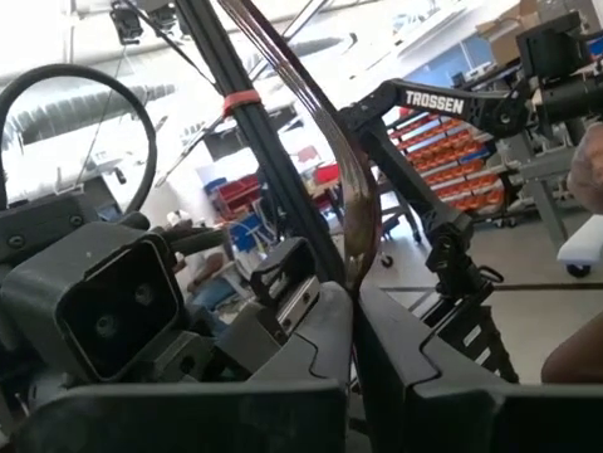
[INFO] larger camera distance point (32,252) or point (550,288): point (550,288)
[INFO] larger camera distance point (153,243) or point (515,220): point (515,220)
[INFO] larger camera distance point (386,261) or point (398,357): point (386,261)
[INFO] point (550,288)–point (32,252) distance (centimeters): 233.8
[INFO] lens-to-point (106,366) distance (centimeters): 15.5
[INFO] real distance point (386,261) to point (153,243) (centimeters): 376.8
